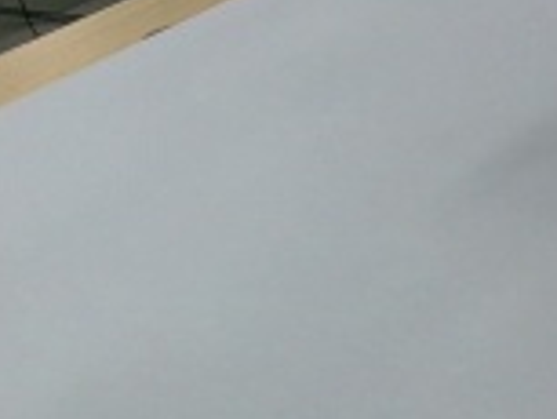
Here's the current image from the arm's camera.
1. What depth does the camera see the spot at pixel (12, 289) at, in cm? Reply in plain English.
Looking through the camera, the spot at pixel (12, 289) is about 33.8 cm away.
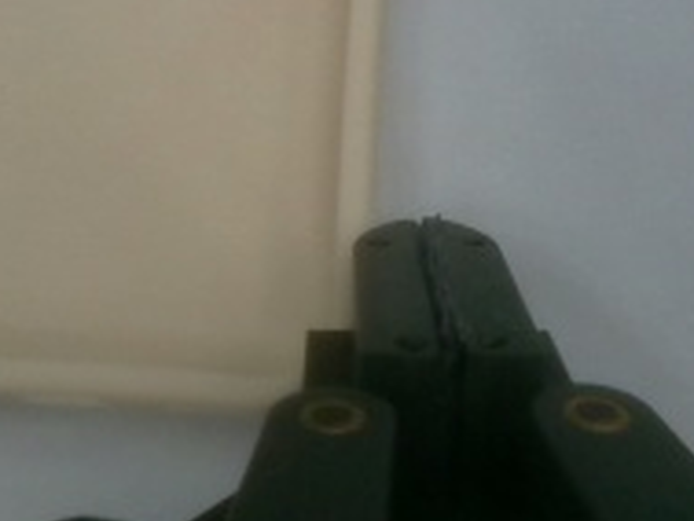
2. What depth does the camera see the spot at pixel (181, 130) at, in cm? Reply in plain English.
Looking through the camera, the spot at pixel (181, 130) is about 10.6 cm away.
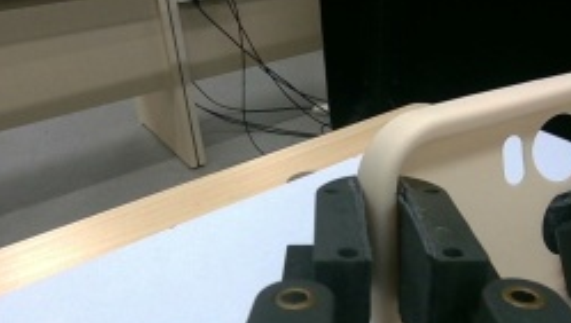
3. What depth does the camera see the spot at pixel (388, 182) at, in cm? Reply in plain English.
Looking through the camera, the spot at pixel (388, 182) is about 10.2 cm away.
